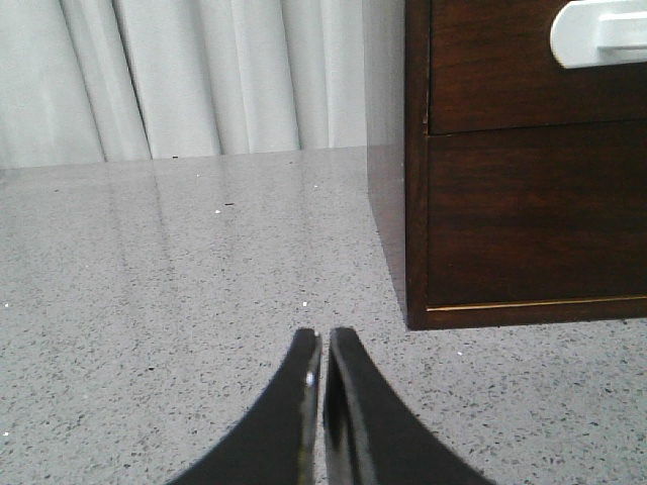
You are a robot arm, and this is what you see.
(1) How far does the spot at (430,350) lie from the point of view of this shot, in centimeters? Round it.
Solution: 28 centimeters
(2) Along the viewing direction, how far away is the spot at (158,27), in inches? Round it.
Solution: 29 inches
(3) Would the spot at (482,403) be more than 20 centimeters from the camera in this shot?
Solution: yes
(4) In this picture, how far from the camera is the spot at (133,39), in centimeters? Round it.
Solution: 73 centimeters
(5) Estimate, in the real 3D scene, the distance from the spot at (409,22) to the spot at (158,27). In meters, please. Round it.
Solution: 0.60 meters
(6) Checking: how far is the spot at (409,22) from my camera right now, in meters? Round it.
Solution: 0.24 meters
